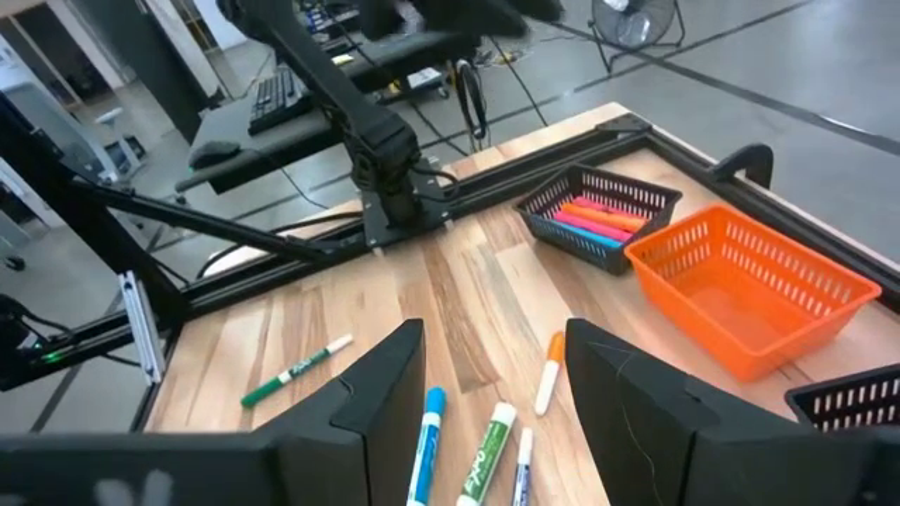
If the light green marker at (329, 350) were removed, would the number of items to the left of the gripper, from the camera's view, go down?
yes
Were the orange-capped marker at (544, 384) swapped with the light green marker at (329, 350), would the orange-capped marker at (544, 384) move toward the right side of the frame?
no
